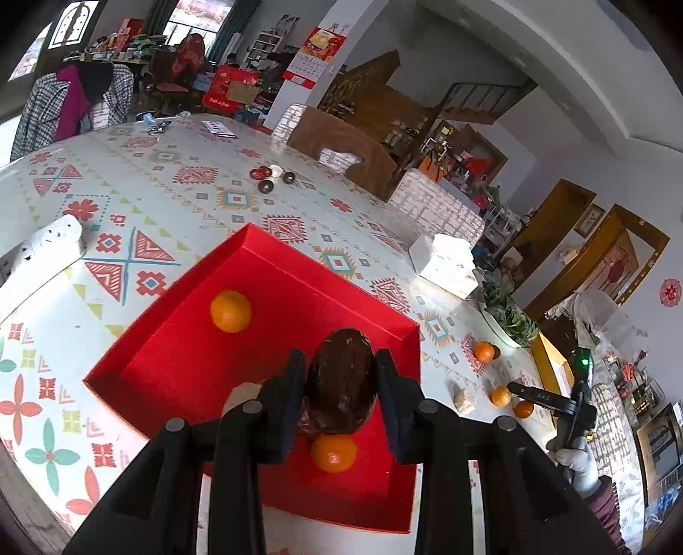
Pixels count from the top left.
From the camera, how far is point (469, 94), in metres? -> Somewhere near 3.318 m.
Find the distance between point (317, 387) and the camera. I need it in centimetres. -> 9.8 cm, roughly.
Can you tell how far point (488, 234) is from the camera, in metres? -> Point (488, 234) sits about 3.662 m away.
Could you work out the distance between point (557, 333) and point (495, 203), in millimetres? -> ~2896 mm
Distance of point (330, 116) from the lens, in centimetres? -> That's 82.2 cm.
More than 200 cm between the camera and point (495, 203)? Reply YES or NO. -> YES.
